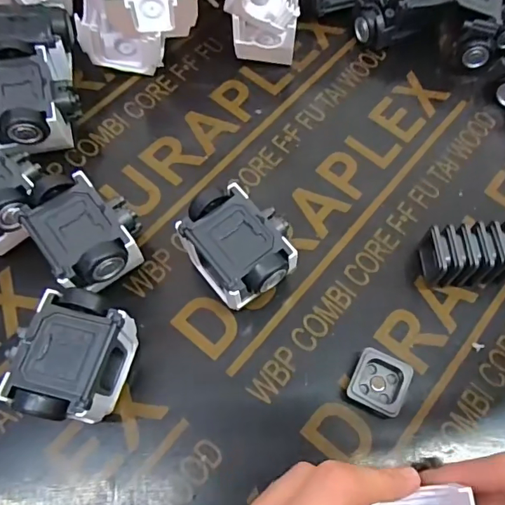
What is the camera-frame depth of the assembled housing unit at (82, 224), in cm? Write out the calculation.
Opposite edges: (72, 173), (134, 268)
Real size parallel to the image plane ~ 6.5 cm
Size in pixels = sqrt((134 - 72)**2 + (268 - 173)**2) = 113 px
Focal length ~ 460 px
Distance = focal length * real size / size in pixels = 460 * 6.5 / 113 = 26.5 cm
